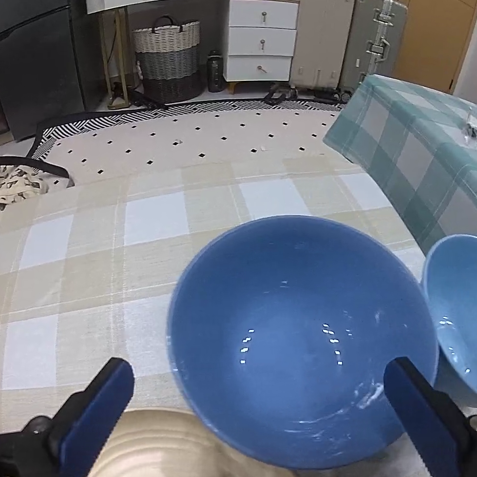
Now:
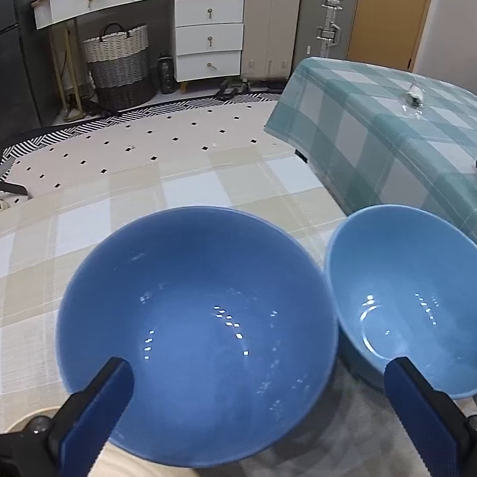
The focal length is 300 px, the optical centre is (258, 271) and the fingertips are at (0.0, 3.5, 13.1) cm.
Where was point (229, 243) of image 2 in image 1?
[335, 255]
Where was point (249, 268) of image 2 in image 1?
[351, 281]
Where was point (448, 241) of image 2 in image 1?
out of view
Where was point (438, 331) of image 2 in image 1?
out of view
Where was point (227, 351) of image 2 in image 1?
[322, 360]
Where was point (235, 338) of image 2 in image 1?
[329, 347]
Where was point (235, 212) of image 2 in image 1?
[338, 224]
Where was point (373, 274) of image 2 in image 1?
[445, 296]
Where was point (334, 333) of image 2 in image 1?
[436, 350]
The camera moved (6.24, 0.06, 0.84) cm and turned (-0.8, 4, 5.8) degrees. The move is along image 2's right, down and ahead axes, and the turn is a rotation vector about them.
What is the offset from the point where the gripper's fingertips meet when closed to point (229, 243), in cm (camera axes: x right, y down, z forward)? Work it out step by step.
Match in image 1: (335, 255)
Lens distortion: small
Without the rotation = (335, 255) rotated by (0.8, -4, -5.8) degrees = (311, 245)
Disparity in x = 311 - 229 = 82 px
Pixels from centre = 311 - 258 = 53 px
Depth = (focal length * move right - pixels from centre * move ahead) / disparity = (300 * 6.24 - 53 * 0.84) / 82 = (1872 - 44.52) / 82 = 1827.48 / 82 = 22.3 cm
Right of the camera = (x - centre x) * depth / focal length = (229 - 258) * 22.3 / 300 = -2.2 cm
Down from the camera = (y - centre y) * depth / focal length = (243 - 271) * 22.3 / 300 = -2.1 cm
Offset = (right, down, depth) - fingertips = (-2.2, -2.1, 22.3) - (0.0, 3.5, 13.1) = (-2.2, -5.6, 9.2) cm
If I closed now, would that point be between the fingertips? no
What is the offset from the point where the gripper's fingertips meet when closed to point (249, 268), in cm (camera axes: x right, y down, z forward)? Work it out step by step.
Match in image 1: (351, 281)
Lens distortion: small
Without the rotation = (351, 281) rotated by (0.8, -4, -5.8) degrees = (329, 268)
Disparity in x = 329 - 249 = 80 px
Pixels from centre = 329 - 258 = 71 px
Depth = (focal length * move right - pixels from centre * move ahead) / disparity = (300 * 6.24 - 71 * 0.84) / 80 = (1872 - 59.64) / 80 = 1812.36 / 80 = 22.7 cm
Right of the camera = (x - centre x) * depth / focal length = (249 - 258) * 22.7 / 300 = -0.7 cm
Down from the camera = (y - centre y) * depth / focal length = (268 - 271) * 22.7 / 300 = -0.2 cm
Offset = (right, down, depth) - fingertips = (-0.7, -0.2, 22.7) - (0.0, 3.5, 13.1) = (-0.7, -3.7, 9.6) cm
If I closed now, would that point be between the fingertips? no
